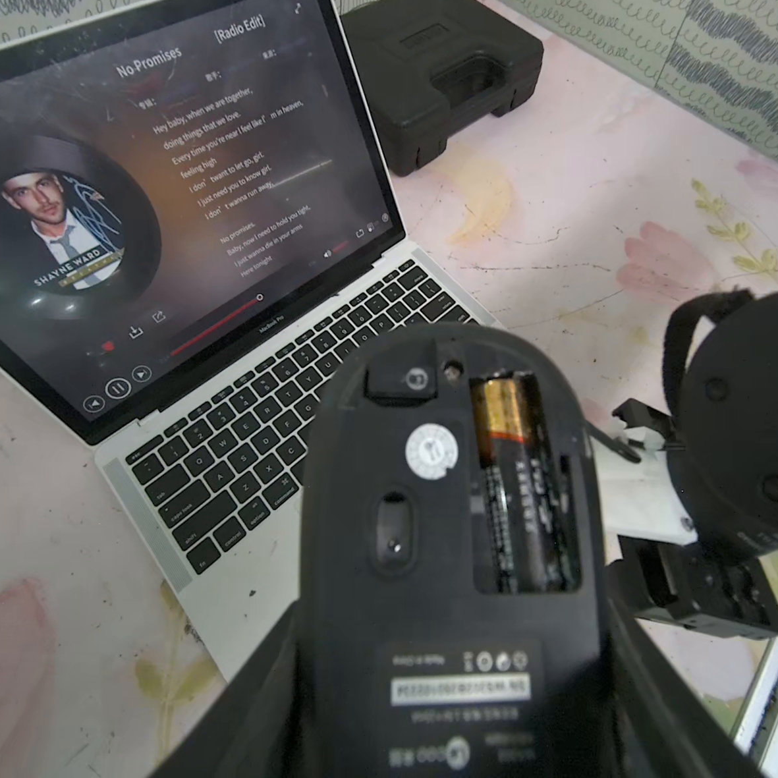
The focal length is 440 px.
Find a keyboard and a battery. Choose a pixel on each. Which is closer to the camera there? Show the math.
Keyboard: at (216, 472), depth ≈ 32.0 cm
Battery: at (523, 524), depth ≈ 8.3 cm
Comparison: 8.3 < 32.0
Closer to the camera: battery
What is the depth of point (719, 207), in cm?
51.0
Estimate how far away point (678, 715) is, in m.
0.064
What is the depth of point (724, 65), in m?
0.602
